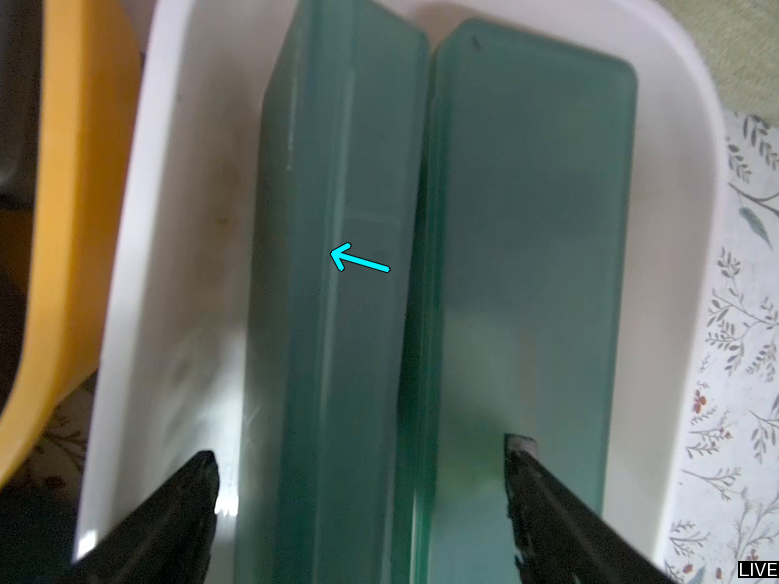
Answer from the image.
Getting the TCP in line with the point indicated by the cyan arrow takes 7 millimeters left and 62 millimeters up.
